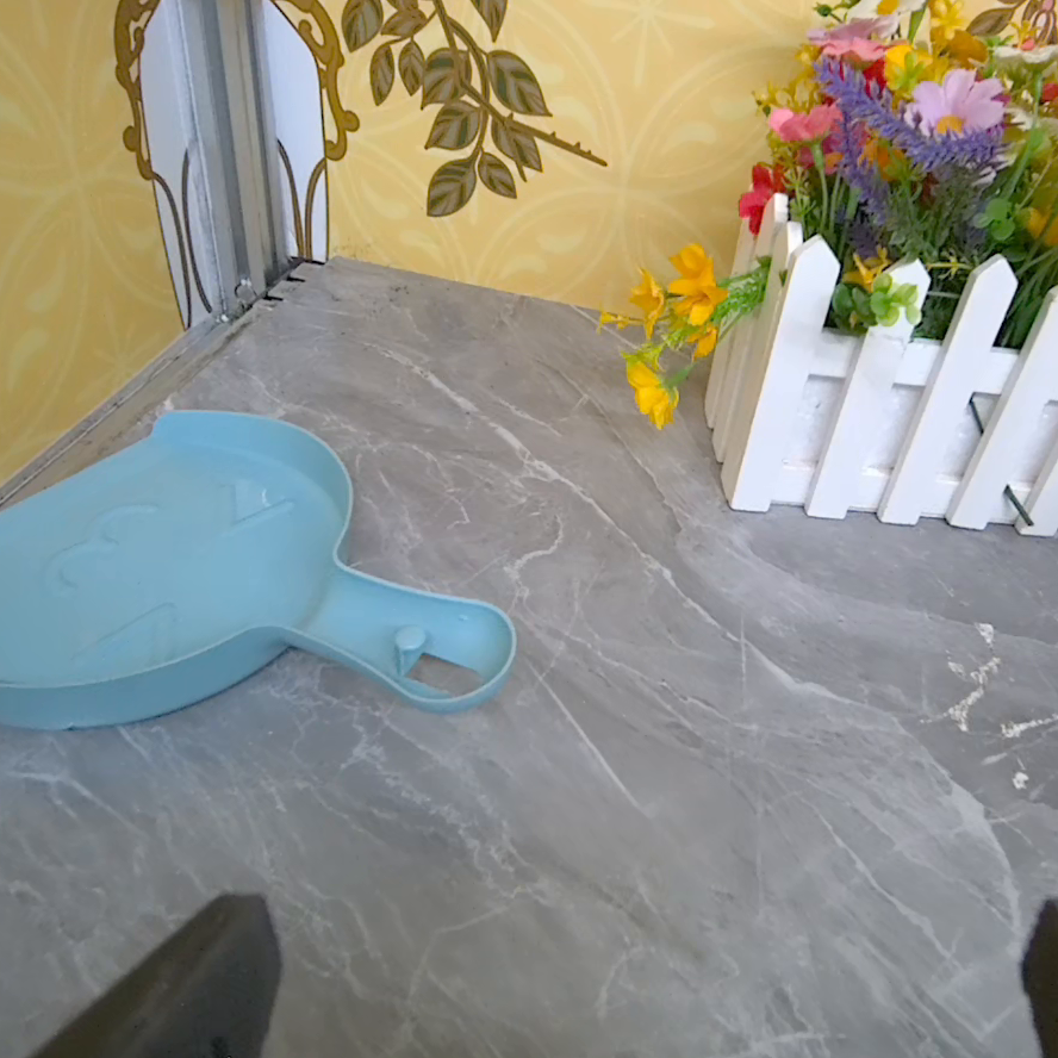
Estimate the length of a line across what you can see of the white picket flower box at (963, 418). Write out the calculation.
Actual size ≈ 11.9 cm
Opposite edges: (942, 516), (1000, 257)
Size in the image = √((1000 − 942)² + (516 − 257)²) = 265 px
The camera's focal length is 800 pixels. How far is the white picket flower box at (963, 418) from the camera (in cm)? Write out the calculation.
Distance from the camera = focal length × actual size / size in the image = 800 × 11.9 / 265 = 35.9 cm
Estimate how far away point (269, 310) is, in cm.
44.3
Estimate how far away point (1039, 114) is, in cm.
30.4
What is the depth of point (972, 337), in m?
0.32
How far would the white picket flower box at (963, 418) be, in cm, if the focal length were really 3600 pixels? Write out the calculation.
Distance from the camera = focal length × actual size / size in the image = 3600 × 11.9 / 265 = 161.7 cm
